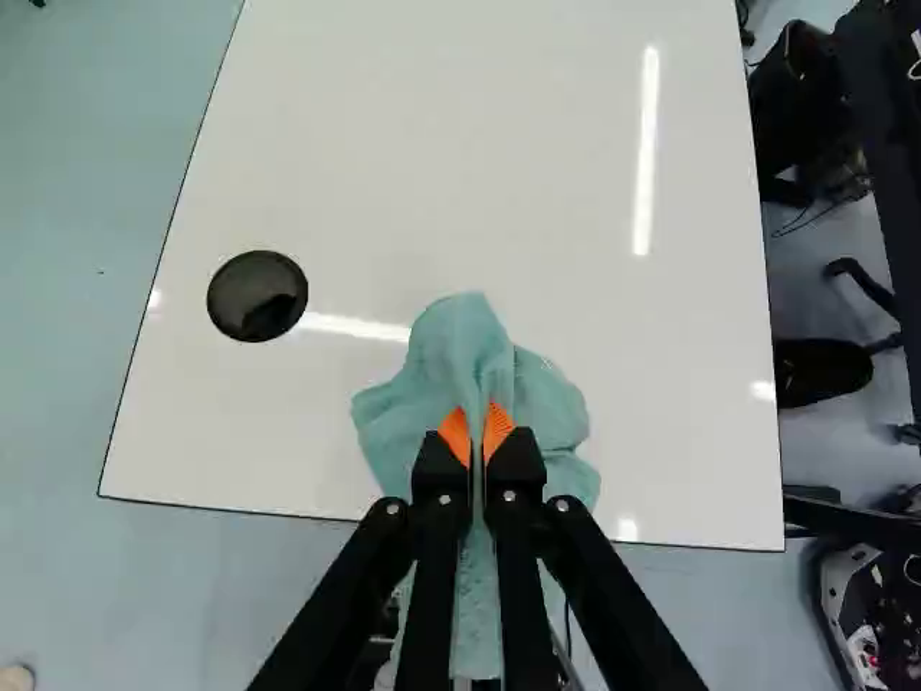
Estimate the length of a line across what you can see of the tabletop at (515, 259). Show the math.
Physical span ~ 60.1 cm
Endpoints: (168, 234), (764, 277)
Span in pixels = sqrt((764 - 168)**2 + (277 - 234)**2) = 598 px
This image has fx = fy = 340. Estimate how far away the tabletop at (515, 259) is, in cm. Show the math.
Depth = focal length * physical span / span in pixels = 340 * 60.1 / 598 = 34.2 cm
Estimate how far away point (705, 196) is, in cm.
37.2
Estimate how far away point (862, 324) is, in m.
1.255
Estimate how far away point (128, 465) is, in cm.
28.4
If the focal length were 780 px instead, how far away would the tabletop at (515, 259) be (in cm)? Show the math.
Depth = focal length * physical span / span in pixels = 780 * 60.1 / 598 = 78.4 cm
